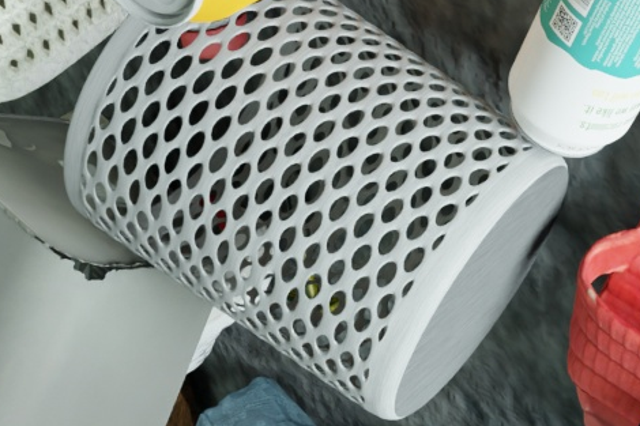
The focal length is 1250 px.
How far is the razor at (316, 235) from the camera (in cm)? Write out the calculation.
Opposite edges: (321, 146), (320, 332)
Physical size across the view ≈ 10.8 cm
Apparent size = √((321 - 320)² + (332 - 146)²) = 186 px
Depth = focal length · physical size / apparent size = 1250 · 10.8 / 186 = 72.6 cm
